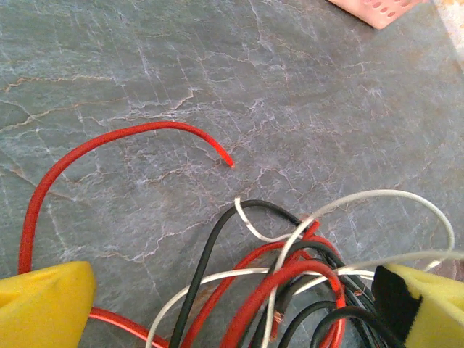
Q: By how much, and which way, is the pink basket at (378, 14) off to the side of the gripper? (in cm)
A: Right by 15.8 cm.
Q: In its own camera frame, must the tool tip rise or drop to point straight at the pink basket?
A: Up.
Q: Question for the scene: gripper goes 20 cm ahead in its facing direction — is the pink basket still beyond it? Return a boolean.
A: True
